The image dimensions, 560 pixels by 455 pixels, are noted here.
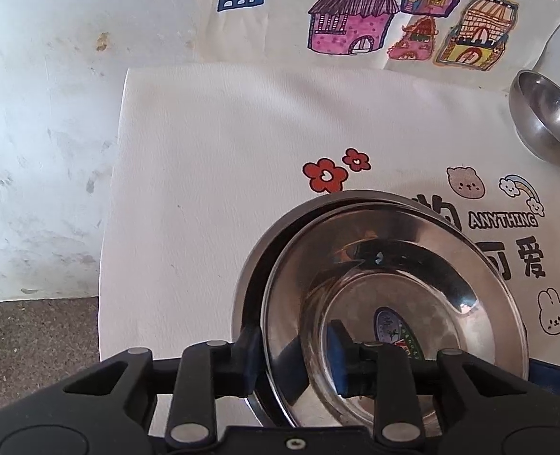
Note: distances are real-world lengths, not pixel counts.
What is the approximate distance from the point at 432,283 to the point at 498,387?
11.6 cm

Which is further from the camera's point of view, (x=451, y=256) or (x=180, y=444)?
(x=451, y=256)

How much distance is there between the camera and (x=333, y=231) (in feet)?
0.56

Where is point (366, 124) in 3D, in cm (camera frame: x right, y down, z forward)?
(7.0, -8.4, 27.9)

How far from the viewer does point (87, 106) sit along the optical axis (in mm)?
305

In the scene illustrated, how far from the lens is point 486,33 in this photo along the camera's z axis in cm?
28.3

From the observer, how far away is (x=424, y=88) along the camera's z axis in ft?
1.04

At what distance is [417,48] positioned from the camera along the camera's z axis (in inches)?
11.82

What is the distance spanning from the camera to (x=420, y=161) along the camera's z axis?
0.887ft

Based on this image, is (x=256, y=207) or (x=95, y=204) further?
(x=95, y=204)

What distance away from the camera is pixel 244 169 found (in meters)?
0.24

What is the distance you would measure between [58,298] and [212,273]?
0.77 m

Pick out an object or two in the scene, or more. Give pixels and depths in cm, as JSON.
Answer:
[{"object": "white printed mat", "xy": [196, 180], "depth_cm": 23.1}, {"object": "top plate", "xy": [393, 296], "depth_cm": 17.6}, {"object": "steel bowl", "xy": [553, 123], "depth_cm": 30.2}]

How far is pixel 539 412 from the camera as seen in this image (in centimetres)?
5.3

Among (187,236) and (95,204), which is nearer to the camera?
(187,236)

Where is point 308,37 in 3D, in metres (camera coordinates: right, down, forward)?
(0.023, -0.168, 0.285)

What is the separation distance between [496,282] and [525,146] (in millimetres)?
227

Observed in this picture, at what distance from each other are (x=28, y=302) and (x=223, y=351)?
0.91 m
